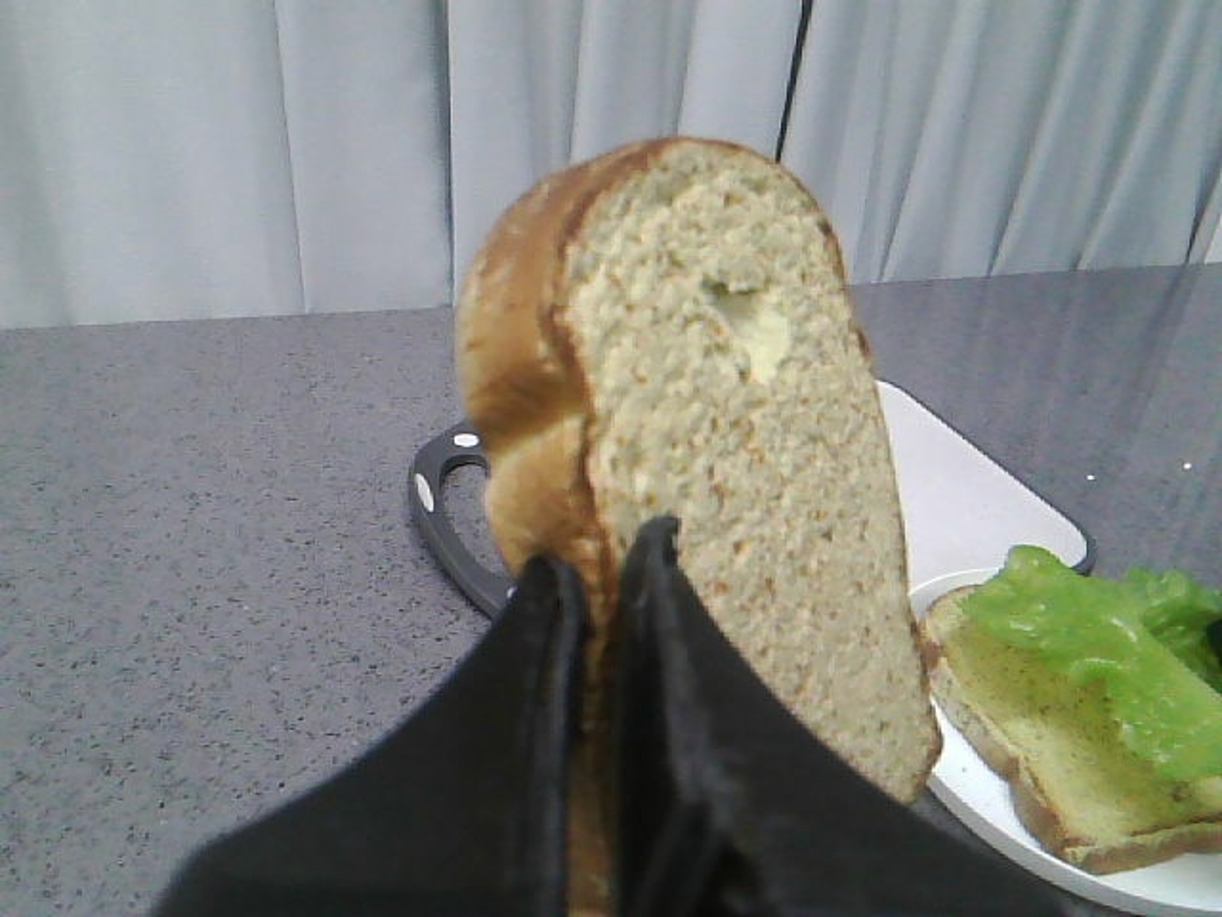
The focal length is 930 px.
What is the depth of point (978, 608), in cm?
40.5
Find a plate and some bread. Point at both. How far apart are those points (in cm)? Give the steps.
Plate: pixel (1156, 889), depth ≈ 33.0 cm
Bread: pixel (1093, 801), depth ≈ 34.2 cm
Gap across the image ≈ 3.1 cm
Depth gap = 34.2 − 33.0 = 1.2 cm
Total distance = √(gap across the image² + depth gap²) = √(3.1² + 1.2²) = 3.3 cm
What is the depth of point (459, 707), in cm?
8.3
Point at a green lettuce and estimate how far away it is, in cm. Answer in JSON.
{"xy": [1131, 635], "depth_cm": 36.4}
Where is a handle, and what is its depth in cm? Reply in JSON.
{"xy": [451, 449], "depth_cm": 55.4}
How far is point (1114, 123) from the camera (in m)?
0.902
